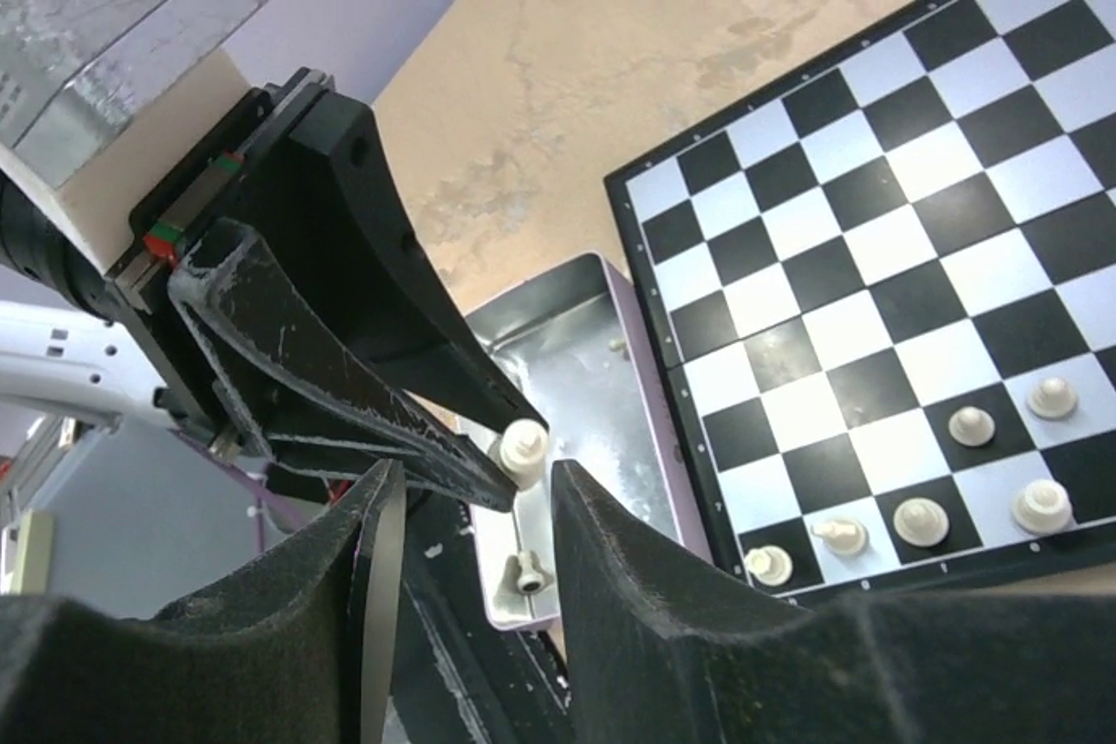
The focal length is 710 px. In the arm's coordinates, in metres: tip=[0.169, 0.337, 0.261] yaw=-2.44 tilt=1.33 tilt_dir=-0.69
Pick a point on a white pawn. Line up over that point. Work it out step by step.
White pawn: pixel (1055, 396)
Spot straight below the gripper: (777, 584)
Gap right in the picture ≈ 0.119 m
Gap up in the picture ≈ 0.062 m
Picture right, in the arm's axes = (cos(yaw), sin(yaw)) = (cos(-2.44), sin(-2.44)) = (-0.764, -0.645)
Picture up, in the arm's axes = (-sin(yaw), cos(yaw)) = (0.645, -0.764)
Move = gap right × picture right + gap up × picture up = 0.119 × (-0.764, -0.645) + 0.062 × (0.645, -0.764) = (-0.051, -0.124) m
Goal = tip + move = (0.169, 0.337) + (-0.051, -0.124) = (0.118, 0.213) m
Distance to move = √((-0.051)² + (-0.124)²) = 0.134 m
Already lined up (within 0.02 m)? 0.134 ≥ 0.02, so no
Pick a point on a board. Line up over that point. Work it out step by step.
Board: pixel (888, 230)
Spot straight below the gripper: (777, 584)
Gap right in the picture ≈ 0.078 m
Gap up in the picture ≈ 0.158 m
Picture right, in the arm's axes = (cos(yaw), sin(yaw)) = (cos(-2.44), sin(-2.44)) = (-0.764, -0.645)
Picture up, in the arm's axes = (-sin(yaw), cos(yaw)) = (0.645, -0.764)
Move = gap right × picture right + gap up × picture up = 0.078 × (-0.764, -0.645) + 0.158 × (0.645, -0.764) = (0.042, -0.171) m
Goal = tip + move = (0.169, 0.337) + (0.042, -0.171) = (0.211, 0.166) m
Distance to move = √(0.042² + (-0.171)²) = 0.176 m
Already lined up (within 0.02 m)? 0.176 ≥ 0.02, so no
